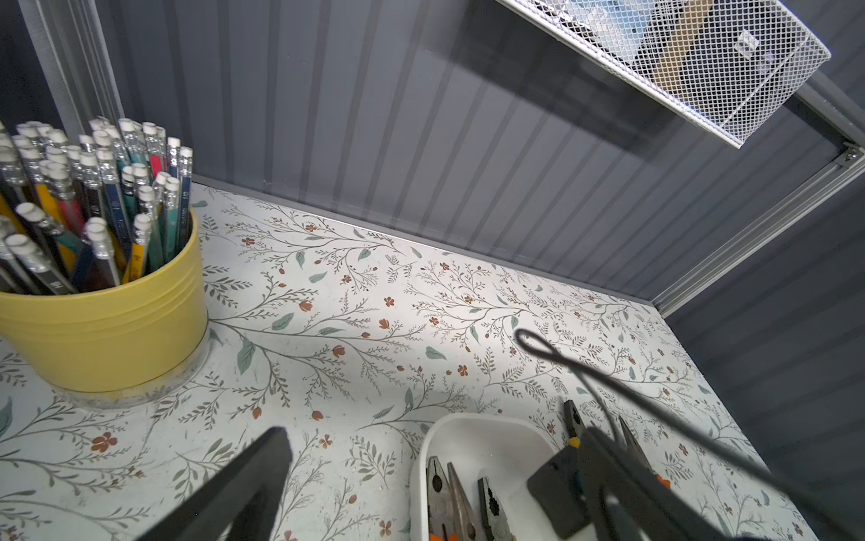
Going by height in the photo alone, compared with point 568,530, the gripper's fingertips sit higher.
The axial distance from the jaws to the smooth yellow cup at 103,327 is 9.1 cm.
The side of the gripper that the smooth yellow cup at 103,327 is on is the left.
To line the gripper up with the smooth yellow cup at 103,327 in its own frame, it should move 20.5 cm to the left and 2.7 cm down.
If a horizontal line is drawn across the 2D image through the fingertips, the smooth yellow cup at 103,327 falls above it.
